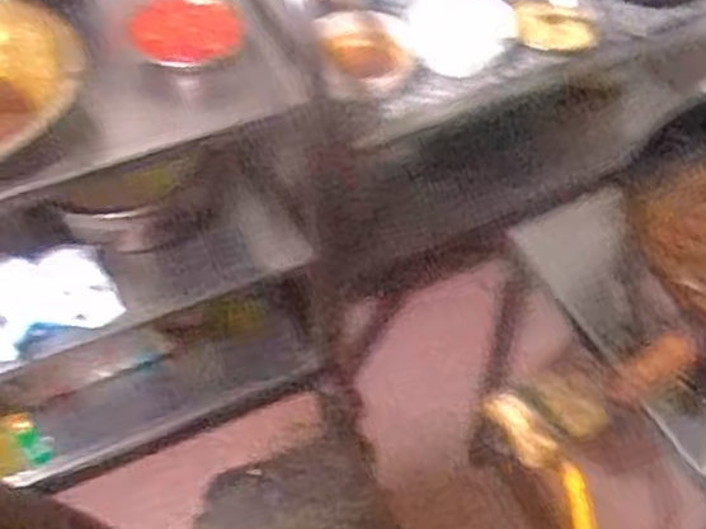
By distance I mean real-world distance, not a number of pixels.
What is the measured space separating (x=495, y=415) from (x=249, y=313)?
0.55 metres

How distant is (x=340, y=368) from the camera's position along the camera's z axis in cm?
162.2

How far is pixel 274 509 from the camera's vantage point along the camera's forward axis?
1.57m

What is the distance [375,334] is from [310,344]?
0.16 m

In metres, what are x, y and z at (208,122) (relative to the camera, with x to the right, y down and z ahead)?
(-0.164, -0.162, 1.017)

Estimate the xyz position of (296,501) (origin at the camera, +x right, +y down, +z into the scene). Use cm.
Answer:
(-9.9, 41.6, 157.7)

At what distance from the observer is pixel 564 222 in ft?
3.69

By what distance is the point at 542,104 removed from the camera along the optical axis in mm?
1396

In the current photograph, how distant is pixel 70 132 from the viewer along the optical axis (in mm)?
1002

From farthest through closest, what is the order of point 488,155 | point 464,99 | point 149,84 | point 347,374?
point 347,374 > point 488,155 > point 464,99 > point 149,84

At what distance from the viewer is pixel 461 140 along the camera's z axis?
134.6 centimetres

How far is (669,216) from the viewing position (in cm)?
105.6

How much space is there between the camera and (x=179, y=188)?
3.633 ft

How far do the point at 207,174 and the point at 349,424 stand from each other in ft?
2.35

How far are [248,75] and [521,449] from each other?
0.55 m

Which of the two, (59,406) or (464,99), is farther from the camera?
(59,406)

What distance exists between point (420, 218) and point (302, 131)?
429 millimetres

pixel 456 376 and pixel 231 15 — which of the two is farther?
pixel 456 376

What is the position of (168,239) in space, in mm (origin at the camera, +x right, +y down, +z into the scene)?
(-255, -35, 1240)

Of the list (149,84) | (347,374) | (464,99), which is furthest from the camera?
(347,374)

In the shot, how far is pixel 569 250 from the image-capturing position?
1137 millimetres

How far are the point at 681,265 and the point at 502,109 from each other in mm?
412

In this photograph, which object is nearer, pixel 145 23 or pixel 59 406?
pixel 145 23
